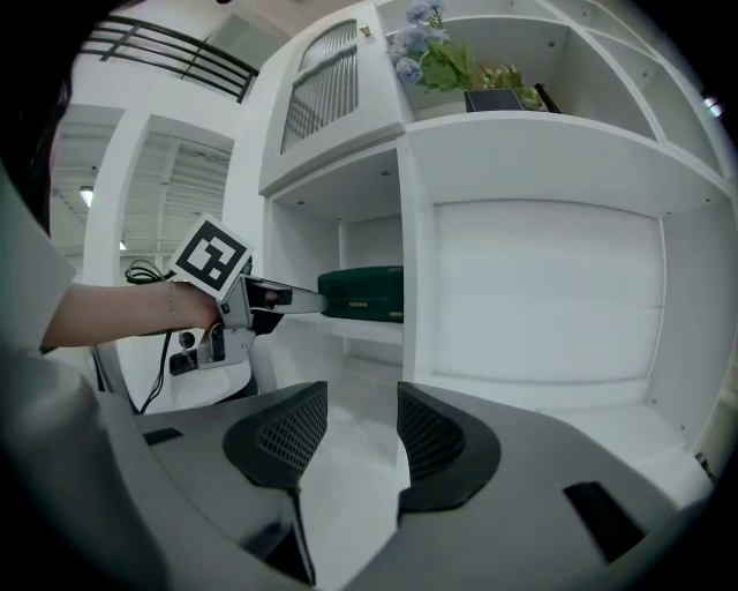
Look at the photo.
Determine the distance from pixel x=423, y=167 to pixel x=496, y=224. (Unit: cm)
I'd say 23 centimetres.
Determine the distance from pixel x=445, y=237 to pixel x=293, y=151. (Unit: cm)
I'd say 37 centimetres.
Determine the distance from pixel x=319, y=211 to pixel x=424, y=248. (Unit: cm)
I'd say 28 centimetres.
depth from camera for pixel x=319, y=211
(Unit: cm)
39 centimetres or so.
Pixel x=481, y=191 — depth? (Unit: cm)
About 30 centimetres from the camera.
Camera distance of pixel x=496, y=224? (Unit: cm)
33 centimetres, roughly.
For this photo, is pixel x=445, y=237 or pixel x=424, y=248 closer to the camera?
I'd say pixel x=424, y=248.
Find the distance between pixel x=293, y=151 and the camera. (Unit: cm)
Pixel x=293, y=151 sits about 24 centimetres away.
